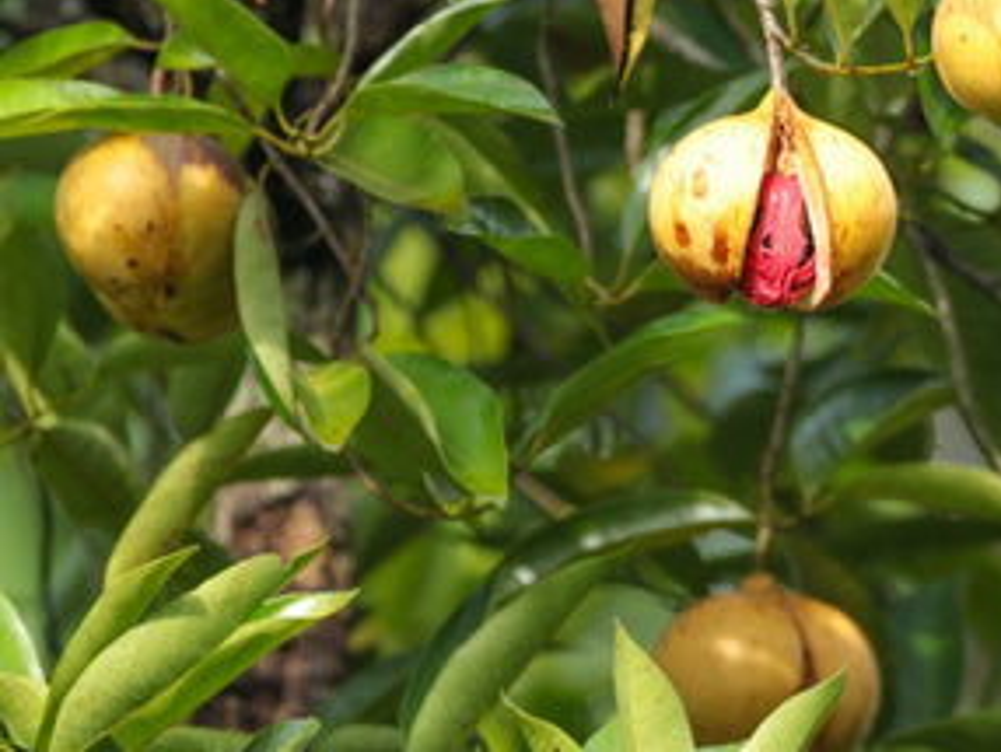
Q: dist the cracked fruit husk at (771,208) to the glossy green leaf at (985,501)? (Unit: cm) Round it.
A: approximately 28 cm
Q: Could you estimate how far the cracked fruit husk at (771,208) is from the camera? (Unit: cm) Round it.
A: approximately 111 cm
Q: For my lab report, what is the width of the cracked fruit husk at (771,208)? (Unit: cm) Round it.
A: approximately 6 cm
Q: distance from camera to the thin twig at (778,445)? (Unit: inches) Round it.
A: approximately 54 in
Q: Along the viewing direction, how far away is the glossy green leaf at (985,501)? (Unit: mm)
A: approximately 1365 mm
